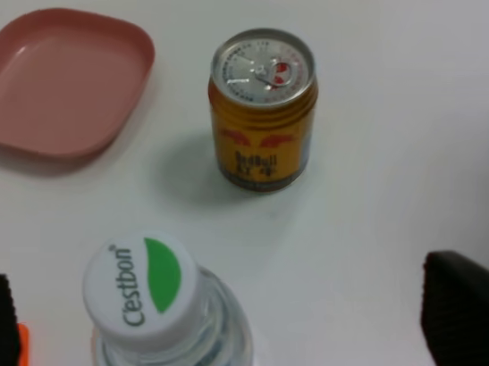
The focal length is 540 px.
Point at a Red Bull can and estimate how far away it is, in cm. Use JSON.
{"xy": [265, 112], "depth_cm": 26.9}
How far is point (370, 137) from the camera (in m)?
0.365
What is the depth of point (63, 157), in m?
0.364
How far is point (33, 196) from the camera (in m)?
0.351
